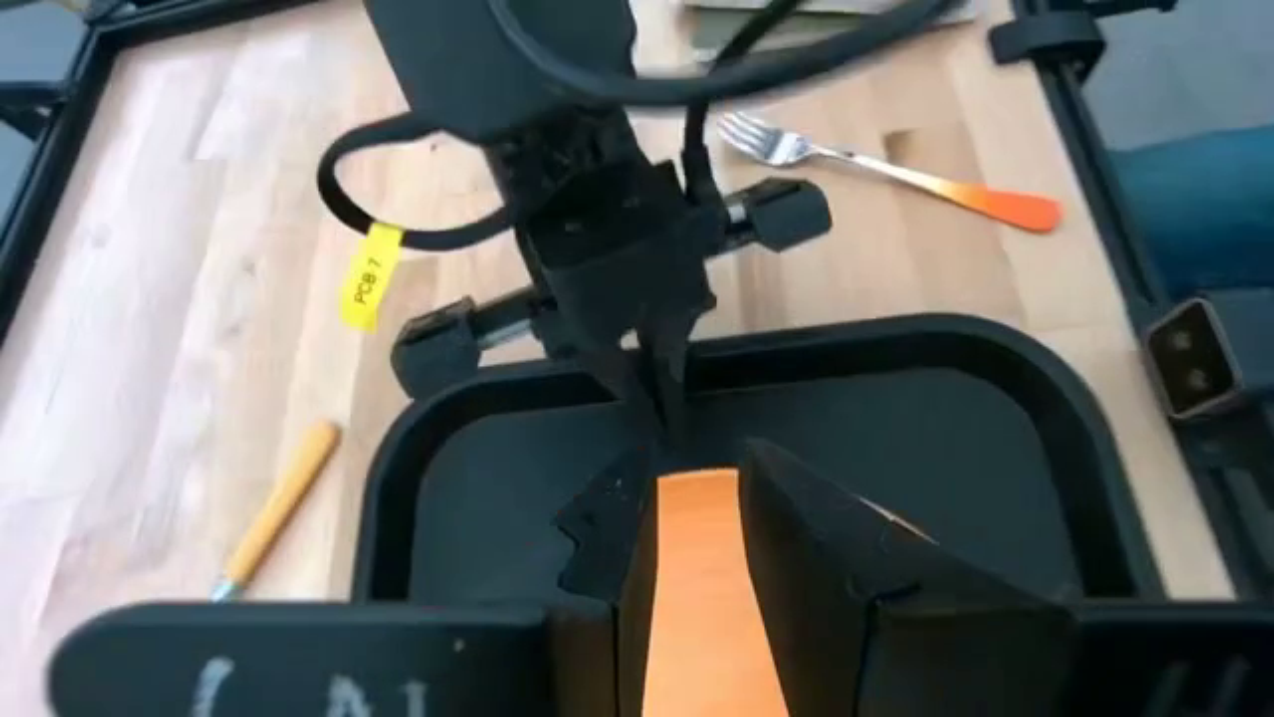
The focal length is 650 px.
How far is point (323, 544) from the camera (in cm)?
35.2
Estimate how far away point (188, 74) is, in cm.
55.2
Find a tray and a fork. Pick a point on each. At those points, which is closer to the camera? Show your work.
Tray: pixel (922, 405), depth: about 31.2 cm
Fork: pixel (781, 148), depth: about 38.8 cm
Depths: 31.2 < 38.8
Answer: tray
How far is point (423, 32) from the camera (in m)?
0.149
